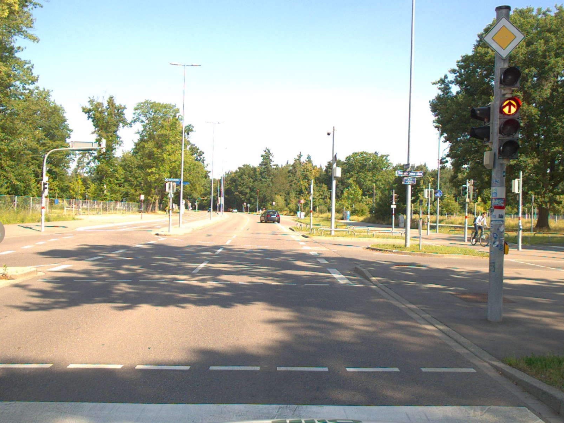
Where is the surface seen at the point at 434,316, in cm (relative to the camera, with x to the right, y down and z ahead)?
(223, 145, 831)

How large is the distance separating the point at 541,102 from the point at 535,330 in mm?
46011

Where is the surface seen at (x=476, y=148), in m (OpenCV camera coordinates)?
(17.03, -5.26, 49.74)

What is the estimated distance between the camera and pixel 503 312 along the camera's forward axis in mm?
8551

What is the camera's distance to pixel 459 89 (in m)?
56.8

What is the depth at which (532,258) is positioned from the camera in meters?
21.0

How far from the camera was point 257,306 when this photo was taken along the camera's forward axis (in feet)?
29.4

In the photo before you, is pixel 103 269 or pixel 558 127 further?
pixel 558 127

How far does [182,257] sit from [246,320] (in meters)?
10.4

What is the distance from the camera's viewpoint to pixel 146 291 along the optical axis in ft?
34.1

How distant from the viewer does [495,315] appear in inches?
313

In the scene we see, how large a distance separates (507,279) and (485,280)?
0.68 m

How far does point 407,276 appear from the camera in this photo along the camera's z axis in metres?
13.0

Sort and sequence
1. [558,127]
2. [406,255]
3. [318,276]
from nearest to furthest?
[318,276] < [406,255] < [558,127]

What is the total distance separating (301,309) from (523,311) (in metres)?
3.39

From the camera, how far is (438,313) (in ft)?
27.8

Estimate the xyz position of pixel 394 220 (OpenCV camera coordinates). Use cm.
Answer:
(1237, 94, 6226)

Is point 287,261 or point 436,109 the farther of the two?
point 436,109

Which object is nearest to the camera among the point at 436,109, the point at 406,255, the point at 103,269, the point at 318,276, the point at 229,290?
the point at 229,290

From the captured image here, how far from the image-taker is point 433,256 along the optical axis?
833 inches

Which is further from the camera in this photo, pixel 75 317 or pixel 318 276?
pixel 318 276

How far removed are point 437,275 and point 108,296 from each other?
749 centimetres

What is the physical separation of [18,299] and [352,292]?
583 centimetres
